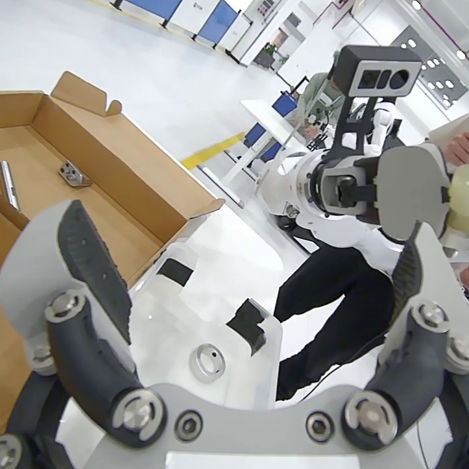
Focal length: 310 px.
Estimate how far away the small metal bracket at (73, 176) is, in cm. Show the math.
Actual span ≈ 5.0 cm
Edge pixels: (61, 165), (85, 187)
Apparent span = √((85 − 61)² + (187 − 165)²) = 33 px
Distance from the camera = focal length × actual span / apparent span = 310 × 5.0 / 33 = 47.0 cm
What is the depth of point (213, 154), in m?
2.711
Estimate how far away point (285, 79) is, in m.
6.177
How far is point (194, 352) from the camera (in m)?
0.417
